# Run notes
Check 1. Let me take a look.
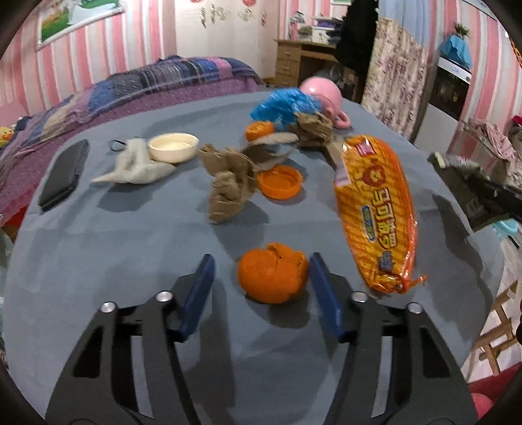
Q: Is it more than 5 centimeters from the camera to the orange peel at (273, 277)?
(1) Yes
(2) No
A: 1
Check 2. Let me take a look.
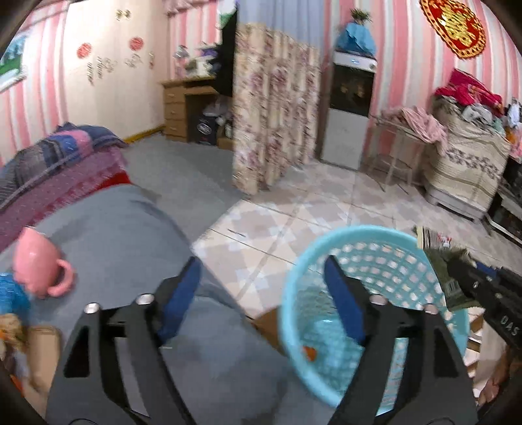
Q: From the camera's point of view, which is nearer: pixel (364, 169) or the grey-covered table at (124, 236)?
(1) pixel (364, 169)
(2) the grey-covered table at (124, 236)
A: 2
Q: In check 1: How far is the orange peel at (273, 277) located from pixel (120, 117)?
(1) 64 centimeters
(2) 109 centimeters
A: 2
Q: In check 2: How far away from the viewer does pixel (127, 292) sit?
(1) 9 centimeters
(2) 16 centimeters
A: 2
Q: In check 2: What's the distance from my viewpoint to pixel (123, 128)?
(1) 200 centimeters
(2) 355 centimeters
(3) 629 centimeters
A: 1
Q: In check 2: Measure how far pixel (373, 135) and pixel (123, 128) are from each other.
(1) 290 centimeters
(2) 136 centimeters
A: 1
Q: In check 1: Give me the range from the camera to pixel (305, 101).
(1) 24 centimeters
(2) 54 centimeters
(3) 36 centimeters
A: 1
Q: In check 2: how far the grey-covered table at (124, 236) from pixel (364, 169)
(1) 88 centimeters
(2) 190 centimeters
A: 2
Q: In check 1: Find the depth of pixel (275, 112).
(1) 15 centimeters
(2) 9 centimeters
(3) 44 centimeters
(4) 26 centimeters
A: 4
